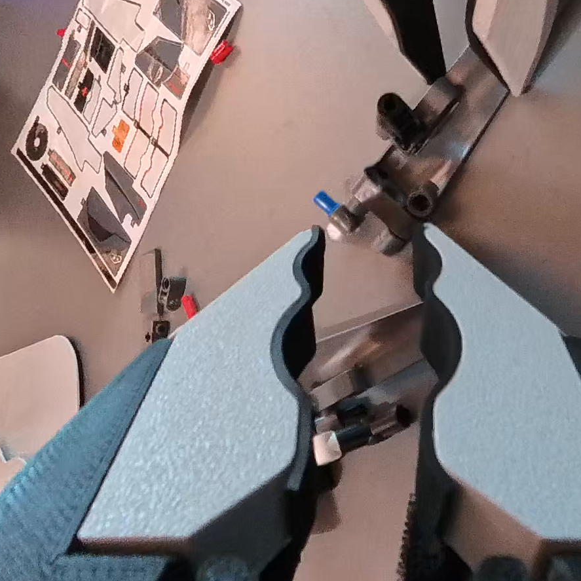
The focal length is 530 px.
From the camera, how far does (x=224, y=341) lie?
96 millimetres

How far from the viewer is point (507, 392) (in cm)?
7.8

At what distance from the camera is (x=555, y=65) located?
0.128 meters

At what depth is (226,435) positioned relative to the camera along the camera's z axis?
0.078m

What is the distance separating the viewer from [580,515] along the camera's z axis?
2.38 inches

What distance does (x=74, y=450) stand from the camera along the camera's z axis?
7.9cm

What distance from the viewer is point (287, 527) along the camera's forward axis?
0.074 m
